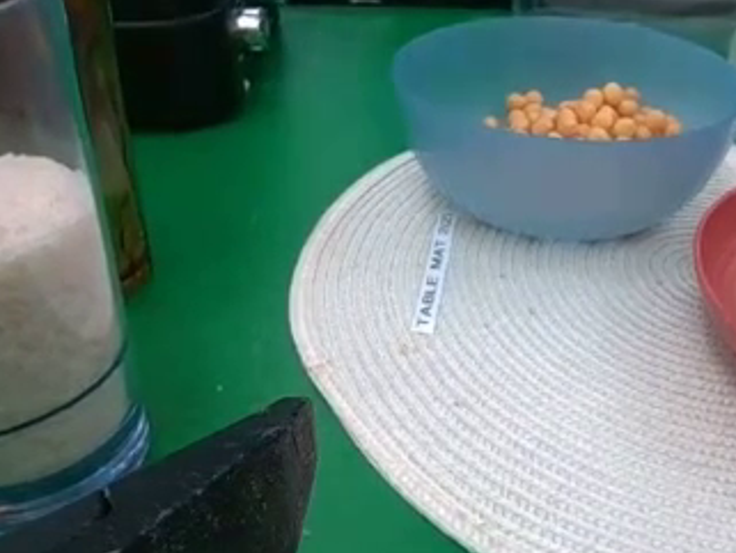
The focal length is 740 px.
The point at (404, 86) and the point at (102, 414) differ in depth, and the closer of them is the point at (102, 414).
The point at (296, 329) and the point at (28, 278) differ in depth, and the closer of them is the point at (28, 278).
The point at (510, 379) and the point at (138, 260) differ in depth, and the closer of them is the point at (510, 379).
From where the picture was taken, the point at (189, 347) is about 31 centimetres away.
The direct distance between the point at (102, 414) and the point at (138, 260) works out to 12 centimetres.
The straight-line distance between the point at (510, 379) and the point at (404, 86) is 17 centimetres.
